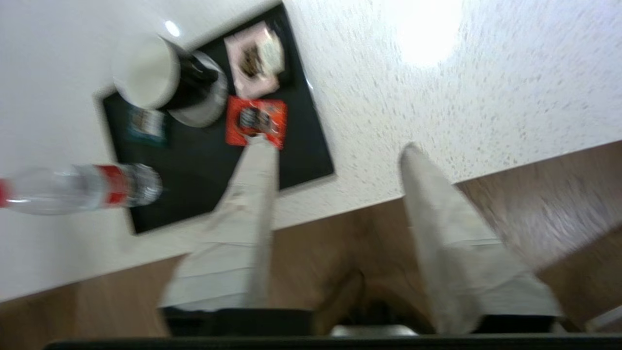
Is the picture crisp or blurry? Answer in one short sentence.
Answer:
The picture is rather blurry, especially around the edges.
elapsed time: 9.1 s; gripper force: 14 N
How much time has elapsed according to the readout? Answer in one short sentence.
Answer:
The elapsed time is 9.1 s.
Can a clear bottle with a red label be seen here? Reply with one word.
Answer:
Yes
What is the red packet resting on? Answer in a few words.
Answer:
A black tray
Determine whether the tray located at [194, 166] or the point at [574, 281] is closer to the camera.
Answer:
the tray located at [194, 166]
